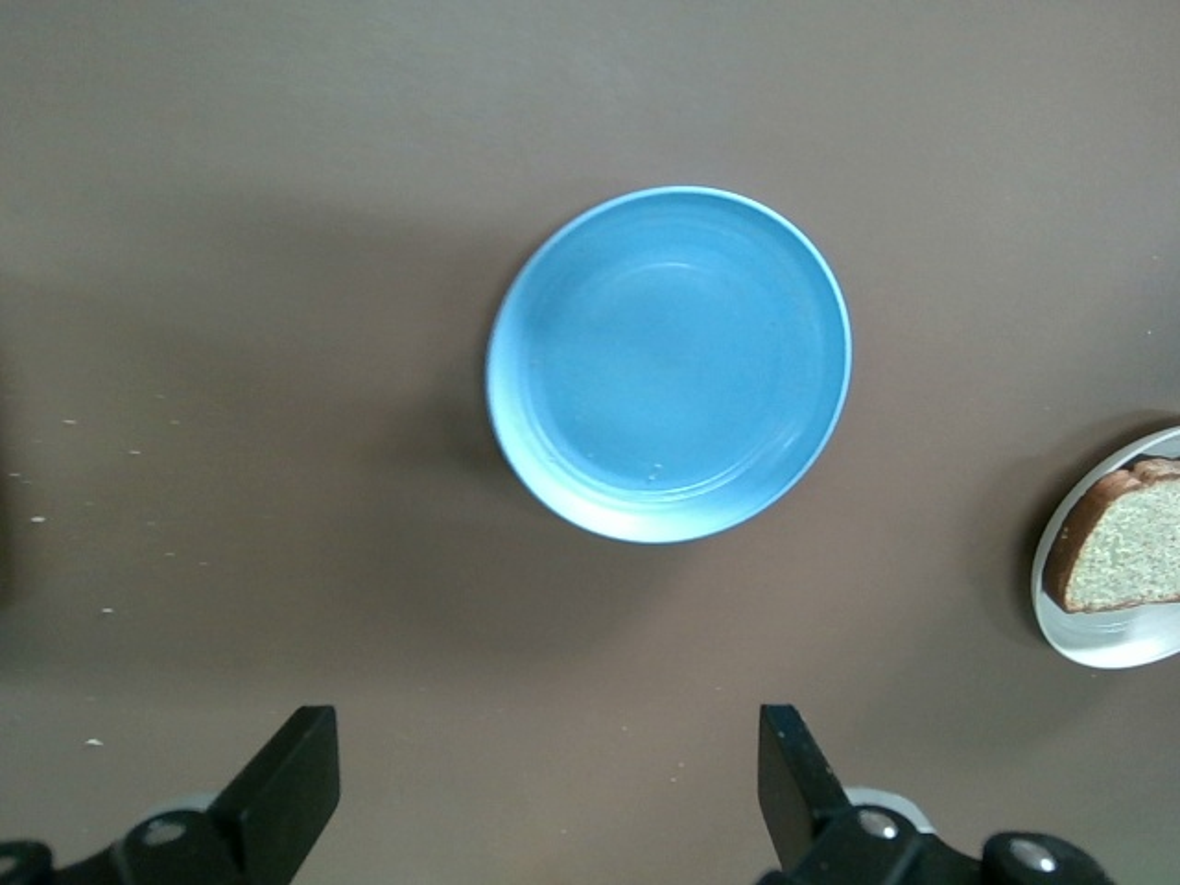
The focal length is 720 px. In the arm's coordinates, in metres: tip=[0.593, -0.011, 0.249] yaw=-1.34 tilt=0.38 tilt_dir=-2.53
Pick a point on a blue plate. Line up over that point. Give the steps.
Blue plate: at (670, 351)
Where the gripper would land: (509, 380)
Gap right in the picture ≈ 0.090 m
Gap up in the picture ≈ 0.007 m
Picture right, in the arm's axes = (cos(yaw), sin(yaw)) = (cos(-1.34), sin(-1.34)) = (0.229, -0.973)
Picture up, in the arm's axes = (-sin(yaw), cos(yaw)) = (0.973, 0.229)
Move = gap right × picture right + gap up × picture up = 0.090 × (0.229, -0.973) + 0.007 × (0.973, 0.229) = (0.027, -0.086) m
Target = tip + move = (0.593, -0.011) + (0.027, -0.086) = (0.620, -0.097) m
Length of the move = √(0.027² + (-0.086)²) = 0.090 m
Lined up before moving (within 0.02 m)? 0.090 ≥ 0.02, so no
